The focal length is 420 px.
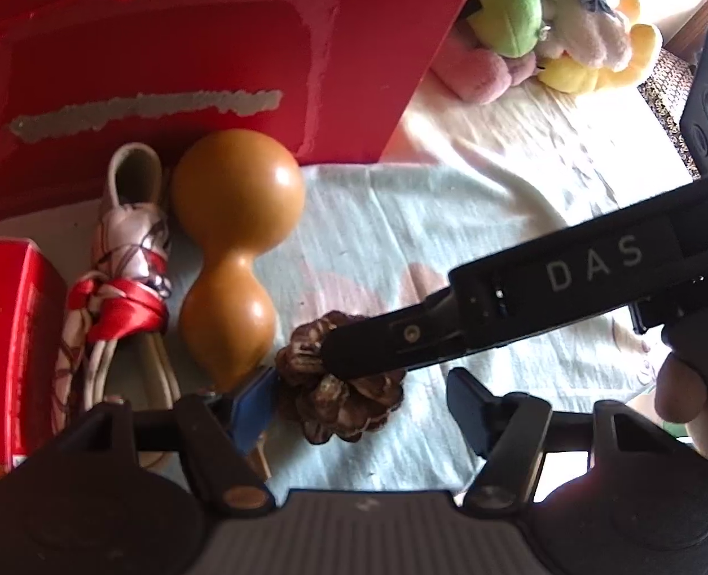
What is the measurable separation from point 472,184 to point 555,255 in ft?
0.60

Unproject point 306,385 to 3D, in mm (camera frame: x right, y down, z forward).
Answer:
(-19, 38, 159)

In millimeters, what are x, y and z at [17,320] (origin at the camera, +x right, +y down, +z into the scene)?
(-128, 14, 121)

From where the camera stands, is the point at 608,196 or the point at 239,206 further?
the point at 608,196

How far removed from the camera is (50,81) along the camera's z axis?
110 millimetres

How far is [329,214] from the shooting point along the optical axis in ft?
0.72

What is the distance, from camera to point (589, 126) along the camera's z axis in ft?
1.07

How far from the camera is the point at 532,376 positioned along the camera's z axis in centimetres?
21.6

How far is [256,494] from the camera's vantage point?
0.06m

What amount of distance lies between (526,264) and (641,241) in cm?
2.6

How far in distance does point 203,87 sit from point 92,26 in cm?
5.5

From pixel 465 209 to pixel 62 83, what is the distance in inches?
8.74

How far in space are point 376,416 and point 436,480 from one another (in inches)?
2.32

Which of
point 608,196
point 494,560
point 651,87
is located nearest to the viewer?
point 494,560

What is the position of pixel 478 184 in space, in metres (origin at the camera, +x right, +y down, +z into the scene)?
(0.079, -0.065, 0.253)

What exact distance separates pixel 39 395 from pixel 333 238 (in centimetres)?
16.0

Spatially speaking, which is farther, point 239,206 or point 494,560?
point 239,206

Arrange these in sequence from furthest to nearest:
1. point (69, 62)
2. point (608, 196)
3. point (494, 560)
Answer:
point (608, 196), point (69, 62), point (494, 560)

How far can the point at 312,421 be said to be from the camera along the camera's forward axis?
0.516 ft

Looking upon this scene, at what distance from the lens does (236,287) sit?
15.8 cm

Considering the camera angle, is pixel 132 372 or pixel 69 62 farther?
pixel 132 372

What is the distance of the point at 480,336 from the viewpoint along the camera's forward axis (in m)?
0.09

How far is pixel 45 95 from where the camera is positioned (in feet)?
0.37
